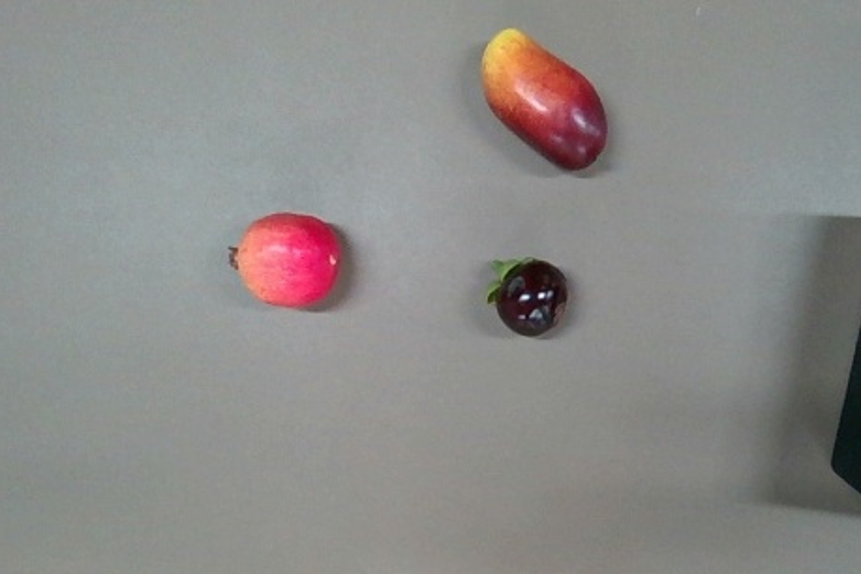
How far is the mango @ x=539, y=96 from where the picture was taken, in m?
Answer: Maybe 0.544 metres.
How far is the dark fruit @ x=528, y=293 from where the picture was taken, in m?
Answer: Maybe 0.567 metres.
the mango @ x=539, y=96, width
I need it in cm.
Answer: Just about 6.2 centimetres.
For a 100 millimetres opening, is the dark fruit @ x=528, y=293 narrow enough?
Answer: Yes.
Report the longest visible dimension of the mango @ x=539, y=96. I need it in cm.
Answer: It's about 11.7 centimetres long.
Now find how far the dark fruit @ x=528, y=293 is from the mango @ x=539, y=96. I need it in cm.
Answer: The distance is about 14.7 centimetres.
